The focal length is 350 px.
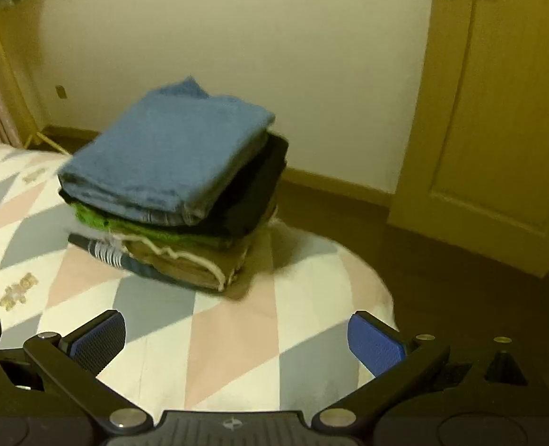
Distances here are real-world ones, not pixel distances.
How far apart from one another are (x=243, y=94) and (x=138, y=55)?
0.586 meters

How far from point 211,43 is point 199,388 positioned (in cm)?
133.7

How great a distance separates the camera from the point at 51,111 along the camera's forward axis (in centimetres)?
203.0

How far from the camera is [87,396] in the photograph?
5.7 centimetres

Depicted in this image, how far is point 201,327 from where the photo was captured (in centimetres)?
46.9

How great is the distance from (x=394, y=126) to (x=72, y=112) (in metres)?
1.940

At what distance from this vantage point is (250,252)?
0.579 metres

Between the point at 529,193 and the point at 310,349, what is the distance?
3.652ft

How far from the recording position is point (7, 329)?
43.5 centimetres

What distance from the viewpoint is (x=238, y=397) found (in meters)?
0.386

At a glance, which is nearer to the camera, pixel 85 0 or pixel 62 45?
pixel 85 0

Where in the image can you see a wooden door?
(521, 80)

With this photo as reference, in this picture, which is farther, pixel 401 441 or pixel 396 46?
pixel 396 46

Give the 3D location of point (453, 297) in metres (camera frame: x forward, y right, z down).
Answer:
(1.158, 0.667, 0.266)

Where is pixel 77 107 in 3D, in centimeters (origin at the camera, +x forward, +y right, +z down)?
(190.2, -122.9, -75.2)

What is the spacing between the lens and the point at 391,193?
147.2 cm

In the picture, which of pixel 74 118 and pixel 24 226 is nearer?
pixel 24 226

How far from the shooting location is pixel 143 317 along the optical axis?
0.474 m
